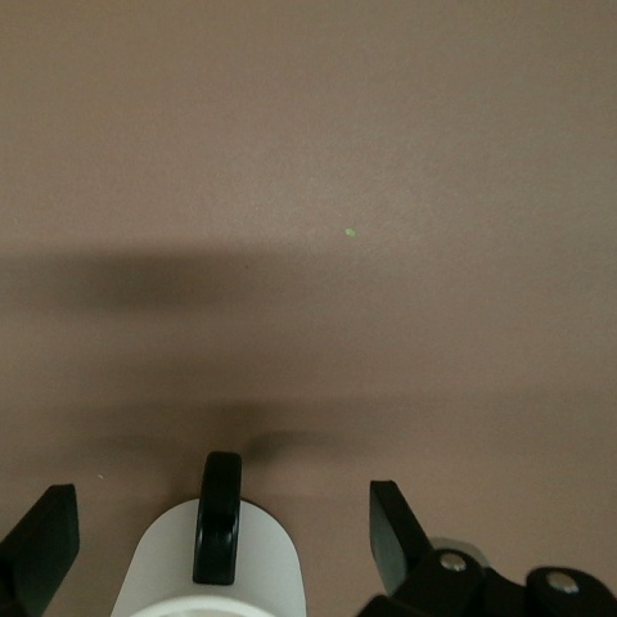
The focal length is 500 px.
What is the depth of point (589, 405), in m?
0.257
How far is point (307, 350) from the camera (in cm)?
25.2
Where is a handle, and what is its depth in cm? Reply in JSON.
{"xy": [219, 534], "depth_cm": 19.4}
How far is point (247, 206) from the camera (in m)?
0.242
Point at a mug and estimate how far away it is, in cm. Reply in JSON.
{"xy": [216, 573], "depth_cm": 18.8}
